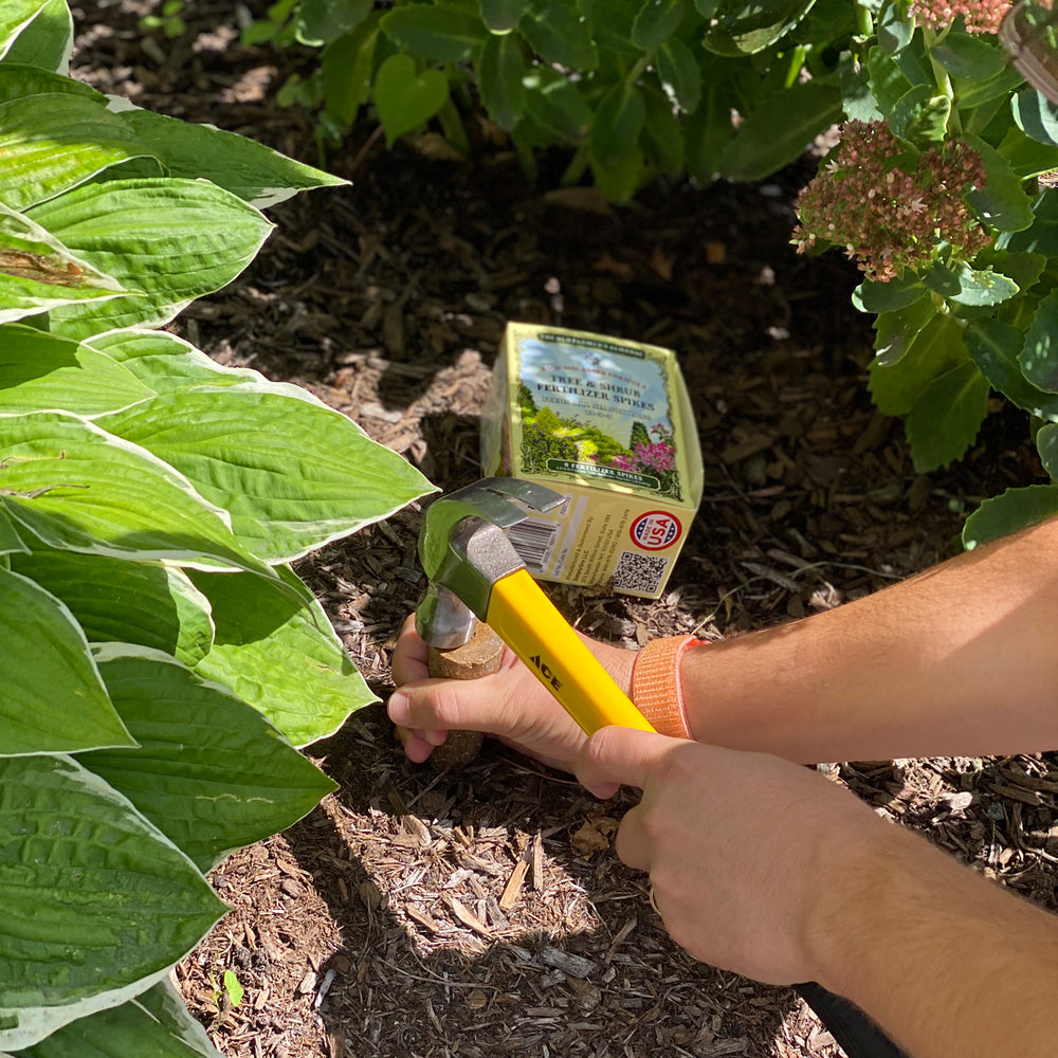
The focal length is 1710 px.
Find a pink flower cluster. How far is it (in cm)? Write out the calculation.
Position in the image: (891, 202)
Endpoints: (798, 202), (982, 185)
Size in the image = √((982 - 798)² + (202 - 185)²) = 185 px
Physical size ≈ 10.9 cm
Distance from the camera = focal length × physical size / size in the image = 1710 × 10.9 / 185 = 100.8 cm
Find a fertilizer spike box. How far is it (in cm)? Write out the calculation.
Position in the image: (596, 454)
Endpoints: (549, 327), (646, 598)
Size in the image = √((646 - 549)² + (598 - 327)²) = 288 px
Physical size ≈ 19.6 cm
Distance from the camera = focal length × physical size / size in the image = 1710 × 19.6 / 288 = 116.4 cm
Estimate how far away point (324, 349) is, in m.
1.341
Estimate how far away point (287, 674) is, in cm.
96.6
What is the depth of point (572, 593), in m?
1.199
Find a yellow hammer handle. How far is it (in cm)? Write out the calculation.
Position in the image: (558, 656)
Endpoints: (494, 584), (640, 730)
Size in the image = √((640 - 494)² + (730 - 584)²) = 206 px
Physical size ≈ 11.3 cm
Distance from the camera = focal length × physical size / size in the image = 1710 × 11.3 / 206 = 93.8 cm
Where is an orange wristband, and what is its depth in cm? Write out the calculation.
Position in the image: (662, 685)
Endpoints: (661, 639), (663, 733)
Size in the image = √((663 - 661)² + (733 - 639)²) = 94 px
Physical size ≈ 5.8 cm
Distance from the camera = focal length × physical size / size in the image = 1710 × 5.8 / 94 = 105.5 cm
